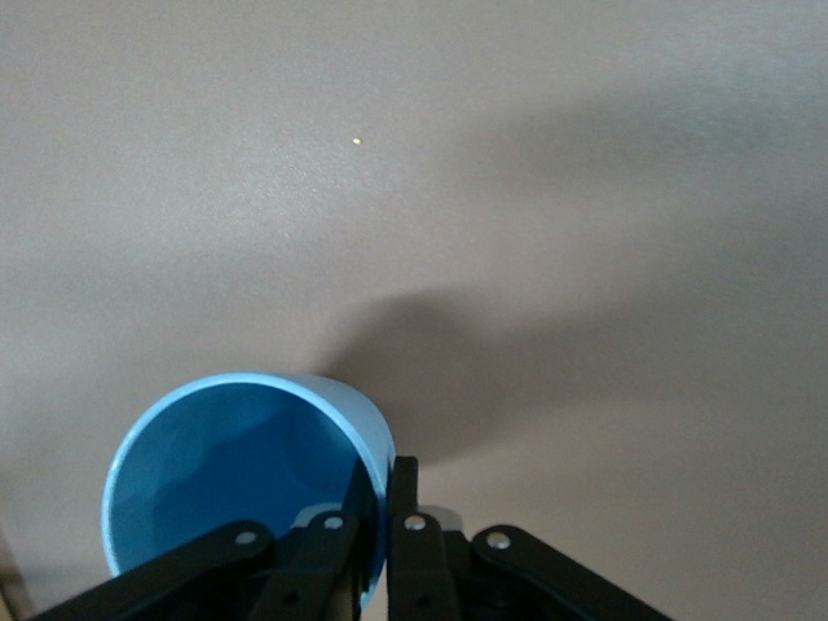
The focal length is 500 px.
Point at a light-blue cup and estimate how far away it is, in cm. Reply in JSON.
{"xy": [260, 446], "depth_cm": 20.9}
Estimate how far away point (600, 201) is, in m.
0.200
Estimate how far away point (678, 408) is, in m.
0.220
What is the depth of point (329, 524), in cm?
11.9
